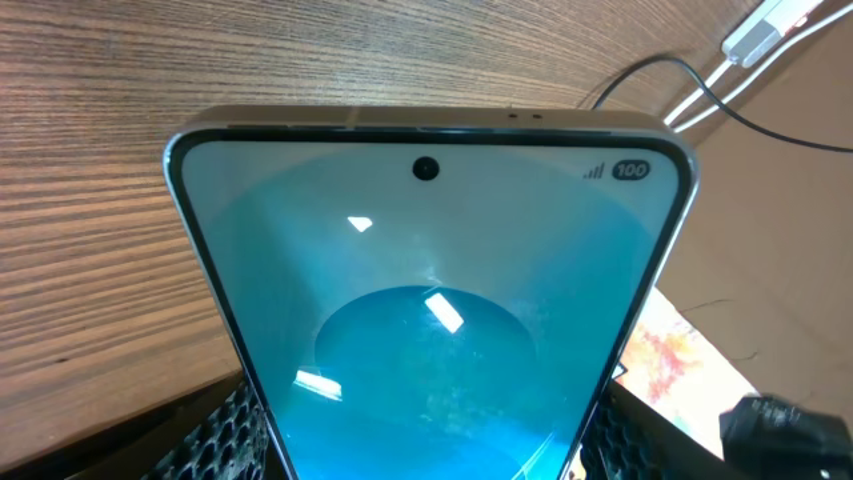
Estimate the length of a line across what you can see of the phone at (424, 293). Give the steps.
Actual size ≈ 6.9 cm
Edge pixels: (213, 293), (647, 293)
Size in pixels = 647 − 213 = 434 px
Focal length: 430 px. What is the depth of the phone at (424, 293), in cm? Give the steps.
Distance = focal length × actual size ÷ size in pixels = 430 × 6.9 ÷ 434 = 6.8 cm
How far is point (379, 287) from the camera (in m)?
0.069
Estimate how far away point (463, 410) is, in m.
0.085
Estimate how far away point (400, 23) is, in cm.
14.6
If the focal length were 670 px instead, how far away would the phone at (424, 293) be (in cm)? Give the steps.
Distance = focal length × actual size ÷ size in pixels = 670 × 6.9 ÷ 434 = 10.7 cm
